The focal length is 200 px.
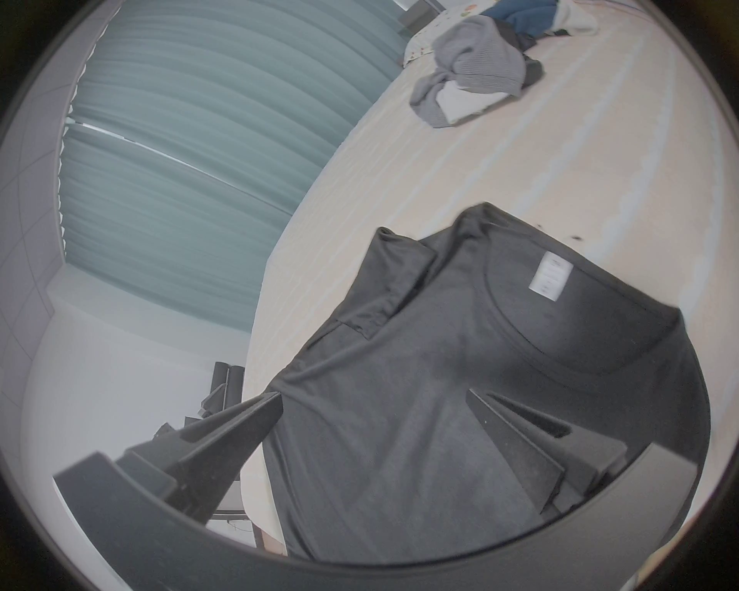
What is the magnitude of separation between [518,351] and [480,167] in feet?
0.665

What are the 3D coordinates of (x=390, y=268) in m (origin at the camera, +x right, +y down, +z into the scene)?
(0.024, -0.030, 0.221)

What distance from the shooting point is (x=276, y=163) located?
1.129 meters

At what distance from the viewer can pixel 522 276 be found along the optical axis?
5.10 inches

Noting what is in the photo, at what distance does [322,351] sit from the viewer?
31.1 centimetres

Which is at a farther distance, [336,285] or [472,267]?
[336,285]

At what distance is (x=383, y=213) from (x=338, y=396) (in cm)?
28.5

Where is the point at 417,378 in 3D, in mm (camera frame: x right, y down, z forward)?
(45, 76, 173)

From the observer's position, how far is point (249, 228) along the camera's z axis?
141.7cm

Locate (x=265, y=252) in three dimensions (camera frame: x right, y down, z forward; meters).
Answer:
(-0.908, -0.382, 1.616)

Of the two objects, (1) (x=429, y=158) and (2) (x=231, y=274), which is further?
(2) (x=231, y=274)

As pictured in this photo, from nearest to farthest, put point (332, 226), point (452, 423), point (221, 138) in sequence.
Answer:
point (452, 423) → point (332, 226) → point (221, 138)

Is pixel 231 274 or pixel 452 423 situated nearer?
pixel 452 423

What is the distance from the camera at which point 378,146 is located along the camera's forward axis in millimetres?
454

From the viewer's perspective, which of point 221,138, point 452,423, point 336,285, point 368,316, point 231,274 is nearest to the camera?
point 452,423

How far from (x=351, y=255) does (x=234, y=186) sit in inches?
55.87

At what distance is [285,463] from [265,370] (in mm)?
317

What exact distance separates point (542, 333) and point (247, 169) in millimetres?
1635

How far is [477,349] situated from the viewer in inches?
5.57

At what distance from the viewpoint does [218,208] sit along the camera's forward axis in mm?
1221

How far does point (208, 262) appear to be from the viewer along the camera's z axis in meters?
1.503

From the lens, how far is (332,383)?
0.874 ft

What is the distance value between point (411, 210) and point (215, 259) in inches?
75.46
